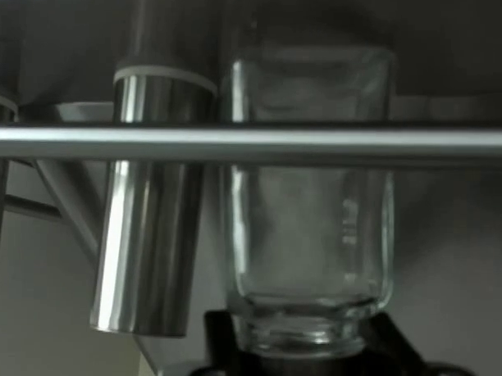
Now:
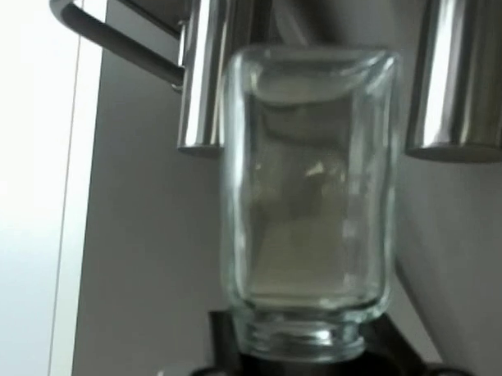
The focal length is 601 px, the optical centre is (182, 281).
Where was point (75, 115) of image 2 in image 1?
out of view
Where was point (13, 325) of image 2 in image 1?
out of view
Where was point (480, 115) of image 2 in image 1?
[137, 307]
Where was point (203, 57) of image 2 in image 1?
out of view
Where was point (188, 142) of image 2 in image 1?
out of view
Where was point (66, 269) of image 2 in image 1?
out of view
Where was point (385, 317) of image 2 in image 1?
on the gripper
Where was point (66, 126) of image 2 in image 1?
out of view
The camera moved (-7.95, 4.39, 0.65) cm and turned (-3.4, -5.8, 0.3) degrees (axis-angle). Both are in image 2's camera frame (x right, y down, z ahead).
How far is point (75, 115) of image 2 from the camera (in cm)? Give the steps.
Match in image 1: out of view, so can't triangulate
Depth: about 38.6 cm
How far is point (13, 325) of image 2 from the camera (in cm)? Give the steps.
Match in image 1: out of view, so can't triangulate
Depth: about 41.4 cm
